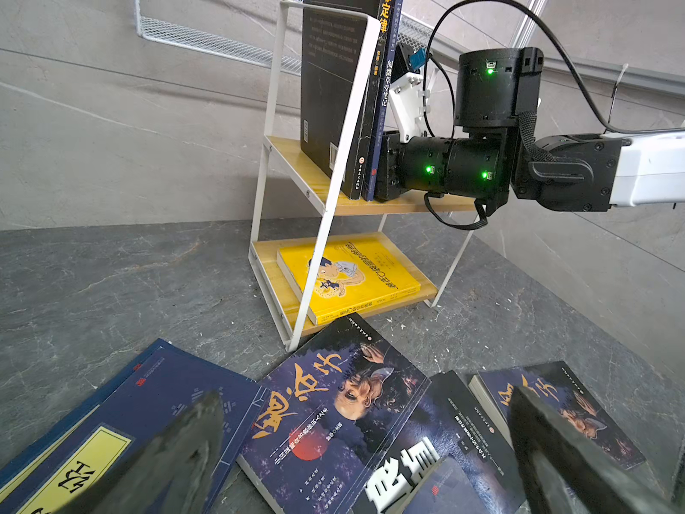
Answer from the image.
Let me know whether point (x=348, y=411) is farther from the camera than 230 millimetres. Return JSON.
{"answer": true}

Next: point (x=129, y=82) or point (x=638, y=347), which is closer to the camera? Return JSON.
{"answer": "point (x=129, y=82)"}

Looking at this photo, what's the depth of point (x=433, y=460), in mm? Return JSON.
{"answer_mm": 314}

